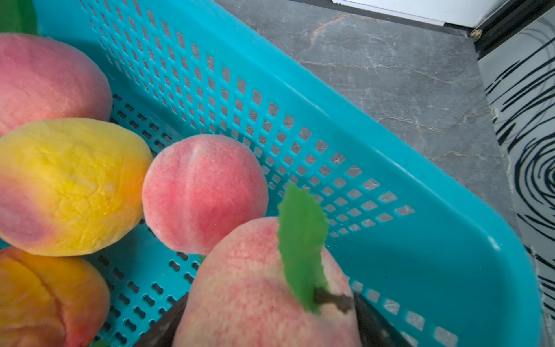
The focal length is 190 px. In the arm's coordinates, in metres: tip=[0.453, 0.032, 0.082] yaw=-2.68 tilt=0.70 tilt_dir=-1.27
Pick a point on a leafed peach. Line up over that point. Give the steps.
Leafed peach: pixel (255, 285)
Spot straight below the gripper: (273, 283)
Error right in the picture ≈ -0.010 m
Error up in the picture ≈ 0.008 m
Picture right, in the arm's axes = (cos(yaw), sin(yaw)) = (cos(-2.68), sin(-2.68)) = (-0.895, -0.445)
Picture up, in the arm's axes = (-sin(yaw), cos(yaw)) = (0.445, -0.895)
Move = error right * picture right + error up * picture up = -0.010 * (-0.895, -0.445) + 0.008 * (0.445, -0.895) = (0.013, -0.003) m
New position = tip + move = (0.453, 0.032) + (0.013, -0.003) = (0.466, 0.029) m
Length of the move = sqrt(0.013^2 + (-0.003)^2) = 0.013 m
Lined up before the move (within 0.02 m)? 0.013 < 0.02, so yes
